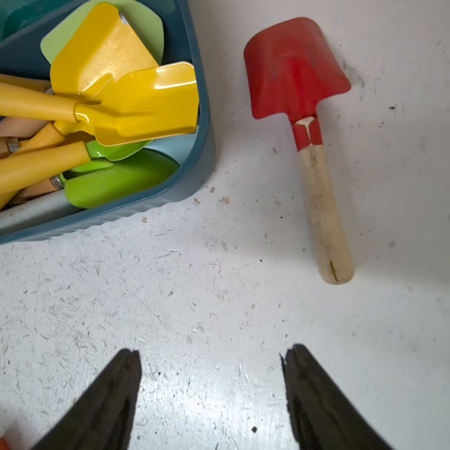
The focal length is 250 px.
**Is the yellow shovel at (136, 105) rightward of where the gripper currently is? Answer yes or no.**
No.

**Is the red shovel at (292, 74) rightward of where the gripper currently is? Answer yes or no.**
Yes.

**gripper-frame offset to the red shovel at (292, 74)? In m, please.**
right 0.062; up 0.094; forward 0.151

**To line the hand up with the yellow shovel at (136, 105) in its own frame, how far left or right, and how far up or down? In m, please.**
left 0.060; up 0.074

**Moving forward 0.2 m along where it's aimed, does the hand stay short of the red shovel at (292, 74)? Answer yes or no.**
No.

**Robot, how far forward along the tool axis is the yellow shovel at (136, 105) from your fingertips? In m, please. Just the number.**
0.164

